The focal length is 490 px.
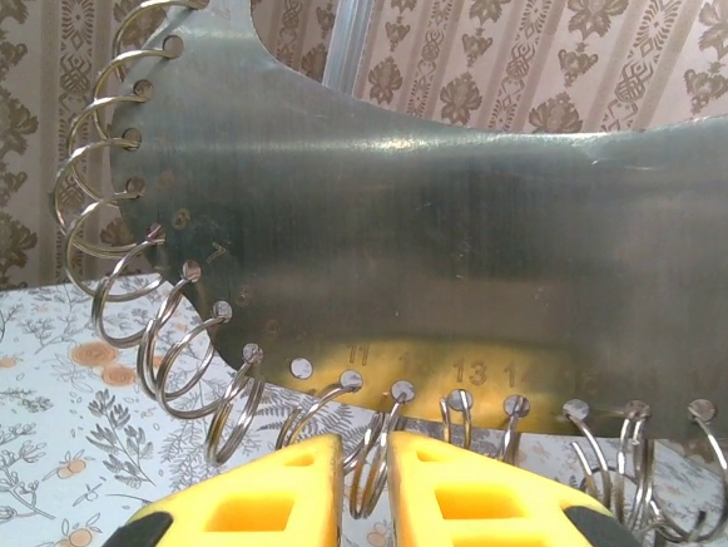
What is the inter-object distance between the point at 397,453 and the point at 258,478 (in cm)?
2.3

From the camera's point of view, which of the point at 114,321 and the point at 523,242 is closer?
the point at 523,242

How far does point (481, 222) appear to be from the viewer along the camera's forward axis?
0.08 meters

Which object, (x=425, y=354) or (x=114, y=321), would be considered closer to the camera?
(x=425, y=354)

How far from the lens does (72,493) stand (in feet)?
1.02

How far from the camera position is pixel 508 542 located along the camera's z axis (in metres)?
0.06

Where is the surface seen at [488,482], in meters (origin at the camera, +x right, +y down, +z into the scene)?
(0.018, 0.030, 0.071)

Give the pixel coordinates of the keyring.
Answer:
(461, 400)

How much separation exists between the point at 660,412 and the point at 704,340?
1.4 cm

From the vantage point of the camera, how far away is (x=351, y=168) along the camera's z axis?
3.23 inches

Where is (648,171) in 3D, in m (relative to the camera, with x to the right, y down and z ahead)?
(0.044, -0.016, 0.075)

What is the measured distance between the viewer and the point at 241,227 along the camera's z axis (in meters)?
0.09

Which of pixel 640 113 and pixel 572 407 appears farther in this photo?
pixel 640 113

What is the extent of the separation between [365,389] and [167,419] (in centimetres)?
35.1

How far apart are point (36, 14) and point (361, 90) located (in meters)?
0.46

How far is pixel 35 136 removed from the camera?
1.759 ft

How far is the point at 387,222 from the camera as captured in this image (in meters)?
0.08

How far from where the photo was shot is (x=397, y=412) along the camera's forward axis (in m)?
0.09
